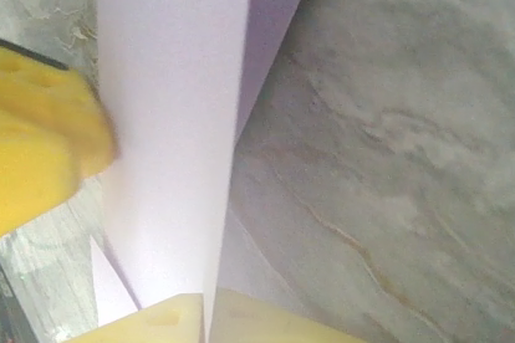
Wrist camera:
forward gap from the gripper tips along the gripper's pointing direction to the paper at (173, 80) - 25 mm
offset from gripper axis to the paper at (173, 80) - left: 6 mm and up: 39 mm
